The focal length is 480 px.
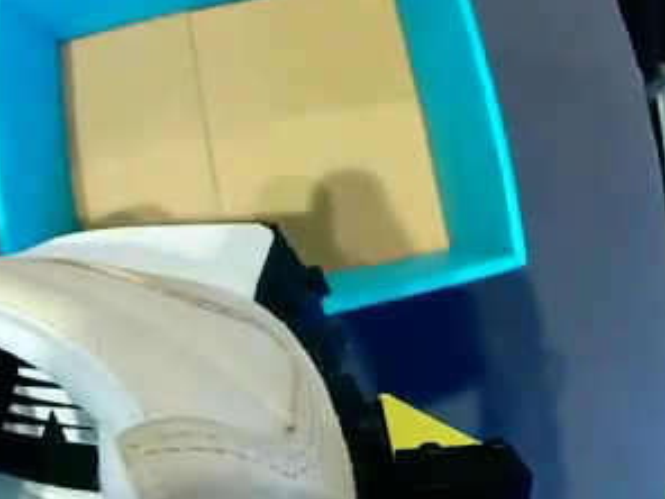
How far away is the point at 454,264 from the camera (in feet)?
1.14

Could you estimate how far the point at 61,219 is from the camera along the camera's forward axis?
380mm

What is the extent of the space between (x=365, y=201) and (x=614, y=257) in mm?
310

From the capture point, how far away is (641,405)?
50.5 cm

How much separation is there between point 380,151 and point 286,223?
11.3 centimetres

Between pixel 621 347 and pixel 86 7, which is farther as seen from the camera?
pixel 621 347

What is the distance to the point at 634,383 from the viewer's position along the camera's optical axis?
1.644 feet

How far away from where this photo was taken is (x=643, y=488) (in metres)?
0.52

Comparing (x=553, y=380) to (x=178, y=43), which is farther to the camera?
(x=553, y=380)

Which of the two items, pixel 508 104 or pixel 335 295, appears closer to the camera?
pixel 335 295

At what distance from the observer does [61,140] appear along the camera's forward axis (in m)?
0.40

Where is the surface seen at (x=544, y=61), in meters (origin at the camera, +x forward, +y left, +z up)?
(0.471, -0.243, 0.212)

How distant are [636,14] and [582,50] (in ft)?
1.72

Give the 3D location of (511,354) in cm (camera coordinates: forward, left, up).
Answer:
(47.6, -19.2, -11.4)

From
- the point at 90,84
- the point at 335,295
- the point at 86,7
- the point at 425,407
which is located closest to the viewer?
the point at 335,295

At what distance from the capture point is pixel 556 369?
484 mm

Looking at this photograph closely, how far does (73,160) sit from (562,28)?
1.852 ft

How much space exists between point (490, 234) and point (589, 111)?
261 mm

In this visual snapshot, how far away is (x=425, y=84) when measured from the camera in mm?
422

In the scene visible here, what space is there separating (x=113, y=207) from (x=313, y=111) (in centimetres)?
21.4

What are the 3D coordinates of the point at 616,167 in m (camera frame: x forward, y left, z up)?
(0.486, -0.340, 0.094)

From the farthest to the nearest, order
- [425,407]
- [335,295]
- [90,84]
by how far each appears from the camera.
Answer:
[425,407] → [90,84] → [335,295]

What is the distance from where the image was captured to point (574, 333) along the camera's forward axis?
1.590 feet
